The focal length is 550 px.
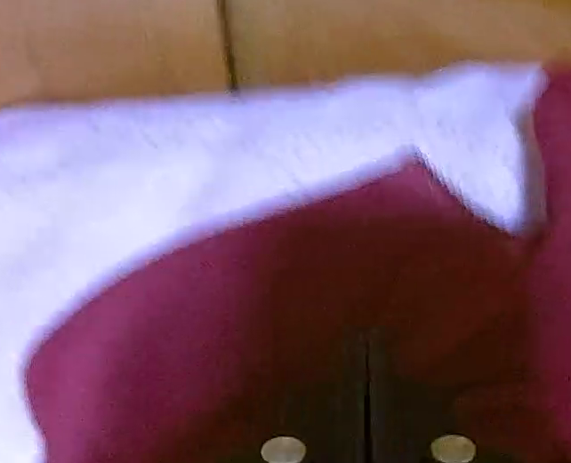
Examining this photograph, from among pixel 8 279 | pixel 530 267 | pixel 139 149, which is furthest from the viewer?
pixel 139 149

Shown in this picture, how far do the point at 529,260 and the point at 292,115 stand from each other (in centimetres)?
14.8

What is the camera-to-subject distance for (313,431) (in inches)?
3.56

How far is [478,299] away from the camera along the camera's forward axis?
6.44 inches

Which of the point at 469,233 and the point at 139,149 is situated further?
the point at 139,149

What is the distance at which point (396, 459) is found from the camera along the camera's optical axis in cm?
8.2

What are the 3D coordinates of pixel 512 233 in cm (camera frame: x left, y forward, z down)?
(-8.0, 18.3, 0.1)

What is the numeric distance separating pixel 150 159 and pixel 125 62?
0.101 m

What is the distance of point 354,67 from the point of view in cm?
32.8

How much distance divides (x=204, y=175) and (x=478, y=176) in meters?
0.122

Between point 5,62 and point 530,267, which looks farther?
point 5,62

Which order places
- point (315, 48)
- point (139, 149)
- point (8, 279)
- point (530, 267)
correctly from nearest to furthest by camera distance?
point (530, 267) → point (8, 279) → point (139, 149) → point (315, 48)

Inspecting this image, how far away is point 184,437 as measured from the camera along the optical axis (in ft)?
0.467

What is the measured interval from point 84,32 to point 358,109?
0.575 feet

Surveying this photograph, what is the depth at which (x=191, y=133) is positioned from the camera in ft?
0.886

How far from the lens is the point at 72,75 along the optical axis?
326 mm

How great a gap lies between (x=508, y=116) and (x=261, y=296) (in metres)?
0.164

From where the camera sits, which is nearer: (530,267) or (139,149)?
(530,267)

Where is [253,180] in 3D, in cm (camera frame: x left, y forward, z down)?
(1.4, 24.2, -2.2)

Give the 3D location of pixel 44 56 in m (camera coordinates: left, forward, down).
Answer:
(0.158, 0.315, -0.109)

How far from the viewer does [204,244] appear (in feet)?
0.615

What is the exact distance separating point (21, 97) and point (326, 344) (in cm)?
29.0

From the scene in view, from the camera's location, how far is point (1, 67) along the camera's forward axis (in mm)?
319
